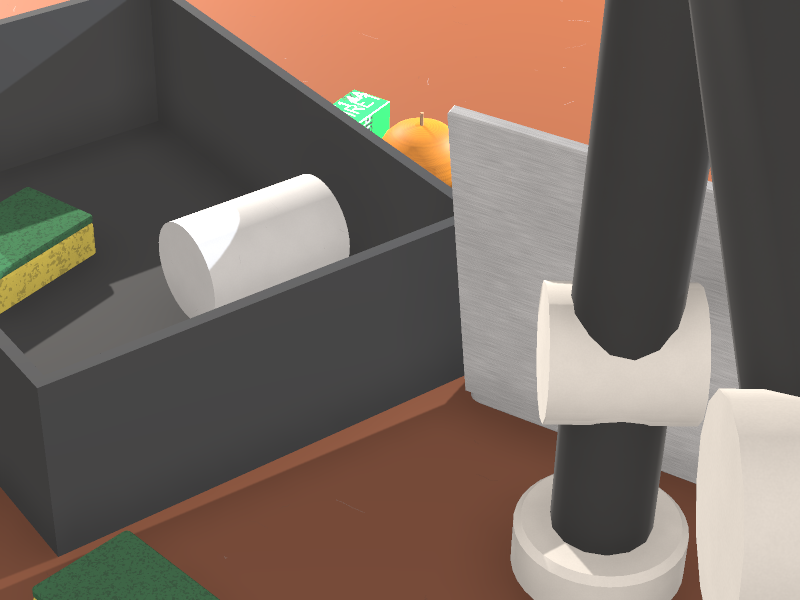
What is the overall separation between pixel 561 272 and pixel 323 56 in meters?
0.555

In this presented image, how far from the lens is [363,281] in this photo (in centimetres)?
103.4

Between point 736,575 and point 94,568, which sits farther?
point 94,568

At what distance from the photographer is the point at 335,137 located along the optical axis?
117.2cm

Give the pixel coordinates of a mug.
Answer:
(252, 243)

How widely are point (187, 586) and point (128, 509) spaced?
0.323ft

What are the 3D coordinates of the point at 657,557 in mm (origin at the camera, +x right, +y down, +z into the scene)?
(138, 138, 950)

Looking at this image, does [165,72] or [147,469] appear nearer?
[147,469]

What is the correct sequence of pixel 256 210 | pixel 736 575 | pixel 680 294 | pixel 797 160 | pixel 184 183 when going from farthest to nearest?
1. pixel 184 183
2. pixel 256 210
3. pixel 680 294
4. pixel 797 160
5. pixel 736 575

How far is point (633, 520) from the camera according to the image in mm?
939

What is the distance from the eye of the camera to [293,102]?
120.2 cm

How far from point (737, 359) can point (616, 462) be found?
38.0 centimetres

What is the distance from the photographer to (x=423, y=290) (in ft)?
3.510

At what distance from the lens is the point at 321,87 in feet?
4.739

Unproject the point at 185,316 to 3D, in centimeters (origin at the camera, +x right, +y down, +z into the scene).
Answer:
(-14.2, 1.1, 117.6)

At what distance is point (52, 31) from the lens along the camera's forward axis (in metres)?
1.290

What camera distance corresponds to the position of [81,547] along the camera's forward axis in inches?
39.27

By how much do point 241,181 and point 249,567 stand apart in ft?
1.308
